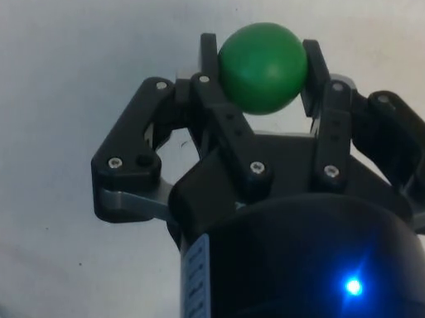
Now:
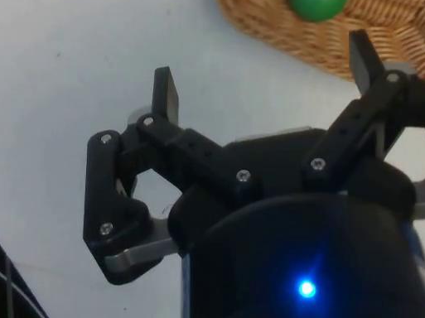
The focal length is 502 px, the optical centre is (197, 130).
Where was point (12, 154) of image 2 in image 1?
[6, 10]
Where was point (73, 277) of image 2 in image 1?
[27, 209]
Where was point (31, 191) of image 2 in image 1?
[12, 74]
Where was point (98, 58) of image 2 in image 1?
out of view
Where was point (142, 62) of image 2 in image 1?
out of view
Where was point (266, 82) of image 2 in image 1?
out of view
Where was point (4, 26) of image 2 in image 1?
out of view
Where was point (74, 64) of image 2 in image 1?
out of view
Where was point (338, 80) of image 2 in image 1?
out of view
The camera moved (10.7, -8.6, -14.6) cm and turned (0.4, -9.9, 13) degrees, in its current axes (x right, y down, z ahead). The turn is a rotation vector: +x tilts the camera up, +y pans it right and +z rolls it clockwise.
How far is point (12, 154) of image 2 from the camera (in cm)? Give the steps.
Match in image 1: (6, 10)
Lens distortion: small
With the camera's turn undone = (6, 10) rotated by (-0.4, 9.9, -13) degrees = (79, 54)
Shift in y = 54 - 154 = -100 px
Pixels from centre = 54 - 130 = -76 px
Depth = (focal length * move down - pixels from centre * move ahead) / shift = (502 * (-8.6) - (-76) * (-14.6)) / (-100) = (-4317.2 - 1109.6) / (-100) = -5426.8 / (-100) = 54.3 cm
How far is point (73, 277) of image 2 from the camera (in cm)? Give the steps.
Match in image 1: (27, 209)
Lens distortion: small
With the camera's turn undone = (27, 209) rotated by (-0.4, 9.9, -13) degrees = (140, 235)
Shift in x = 140 - 73 = 67 px
Pixels from centre = 140 - 197 = -57 px
Depth = (focal length * move right - pixels from centre * move ahead) / shift = (502 * 10.7 - (-57) * (-14.6)) / 67 = (5371.4 - 832.2) / 67 = 4539.2 / 67 = 67.7 cm
